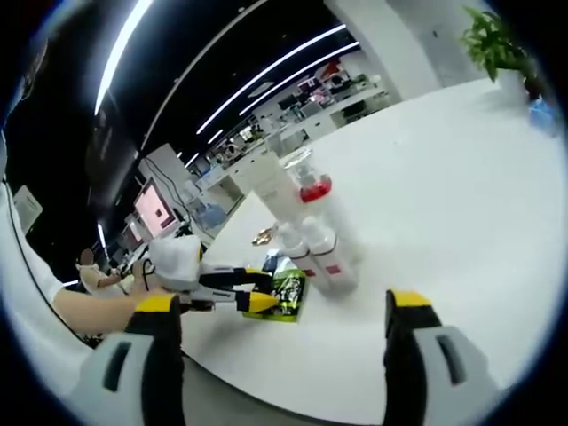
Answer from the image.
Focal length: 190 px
Tell me how wide the small white bottle at pixel [324, 244] is. I need it in centimeters.
=> ~3.1 cm
